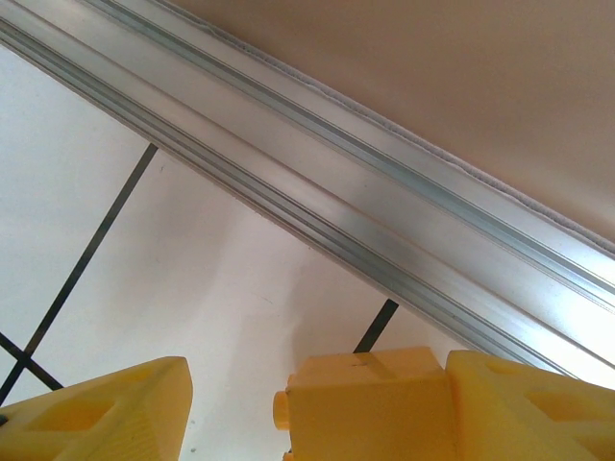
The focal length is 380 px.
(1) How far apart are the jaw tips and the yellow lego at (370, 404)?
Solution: 15 millimeters.
